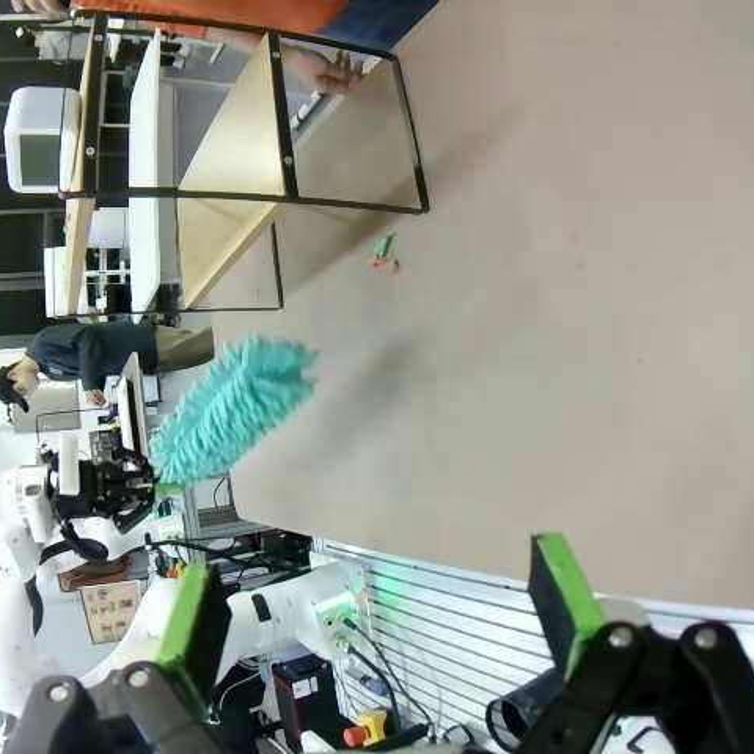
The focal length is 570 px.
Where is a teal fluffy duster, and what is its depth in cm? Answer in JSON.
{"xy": [252, 391], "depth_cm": 55.4}
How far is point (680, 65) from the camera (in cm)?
30.8
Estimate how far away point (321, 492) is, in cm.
84.7
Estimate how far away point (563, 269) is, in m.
0.432
